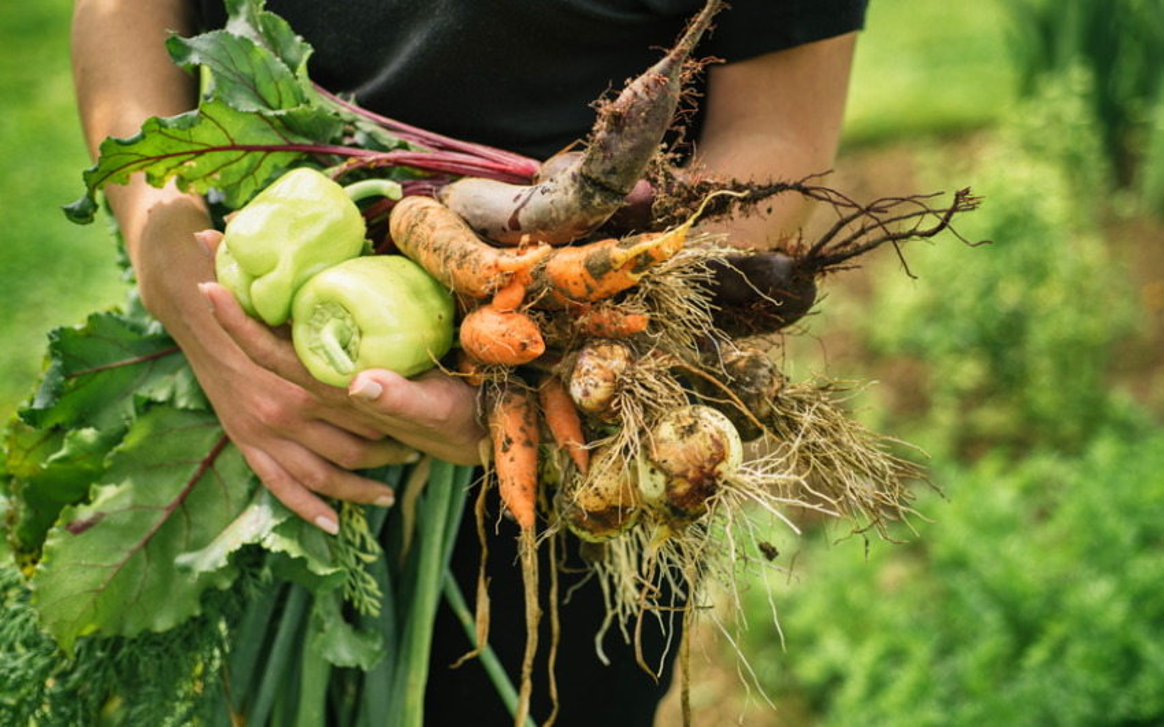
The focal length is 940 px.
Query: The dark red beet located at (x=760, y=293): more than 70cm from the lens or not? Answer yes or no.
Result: No
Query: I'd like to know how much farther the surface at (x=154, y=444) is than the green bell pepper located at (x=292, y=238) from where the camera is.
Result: About 9.4cm
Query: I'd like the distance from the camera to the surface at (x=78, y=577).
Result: About 54.3cm
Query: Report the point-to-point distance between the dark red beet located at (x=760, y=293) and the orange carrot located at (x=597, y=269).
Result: About 9.5cm
